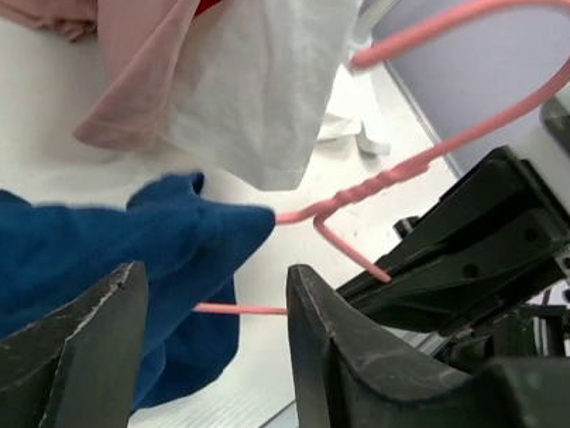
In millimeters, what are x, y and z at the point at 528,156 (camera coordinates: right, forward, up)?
(120, 285, 29)

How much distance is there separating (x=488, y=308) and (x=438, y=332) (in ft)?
0.110

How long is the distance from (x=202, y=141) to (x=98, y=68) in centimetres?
15.4

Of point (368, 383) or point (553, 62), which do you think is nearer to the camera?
point (368, 383)

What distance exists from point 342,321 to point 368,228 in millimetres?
575

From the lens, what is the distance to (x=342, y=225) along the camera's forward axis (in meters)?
0.648

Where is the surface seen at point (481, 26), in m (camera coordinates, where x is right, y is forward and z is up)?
(0.268, 0.780, 0.257)

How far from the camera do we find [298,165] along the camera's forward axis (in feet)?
1.579

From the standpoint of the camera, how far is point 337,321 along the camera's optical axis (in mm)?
101

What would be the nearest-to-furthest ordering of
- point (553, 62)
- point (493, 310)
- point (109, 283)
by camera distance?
point (109, 283) → point (493, 310) → point (553, 62)

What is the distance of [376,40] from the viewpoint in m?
0.886

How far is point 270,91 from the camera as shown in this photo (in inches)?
16.81

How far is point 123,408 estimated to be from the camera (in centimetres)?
12.3

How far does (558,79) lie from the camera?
0.855 feet

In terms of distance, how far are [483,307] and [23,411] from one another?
284 mm

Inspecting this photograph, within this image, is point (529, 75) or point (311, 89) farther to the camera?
point (529, 75)

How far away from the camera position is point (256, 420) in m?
0.495

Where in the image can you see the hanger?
(452, 144)
